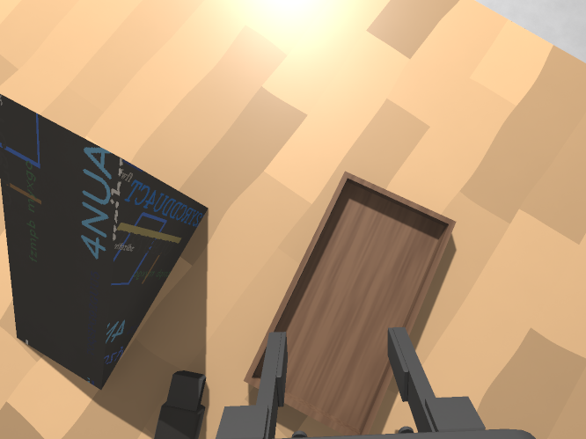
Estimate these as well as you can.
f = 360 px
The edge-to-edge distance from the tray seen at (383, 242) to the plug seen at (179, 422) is 2.4 cm.
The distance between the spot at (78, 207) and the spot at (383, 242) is 16.8 cm.
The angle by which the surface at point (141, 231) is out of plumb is 0 degrees.
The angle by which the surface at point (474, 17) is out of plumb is 90 degrees.
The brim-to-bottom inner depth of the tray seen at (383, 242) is 0.9 cm.
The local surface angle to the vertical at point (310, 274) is 90 degrees.
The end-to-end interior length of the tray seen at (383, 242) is 13.4 cm.
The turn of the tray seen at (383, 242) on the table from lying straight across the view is 64 degrees.
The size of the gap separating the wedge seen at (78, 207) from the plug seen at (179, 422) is 3.7 cm.
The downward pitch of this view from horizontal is 80 degrees.
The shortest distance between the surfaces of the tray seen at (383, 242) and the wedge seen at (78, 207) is 7.3 cm.
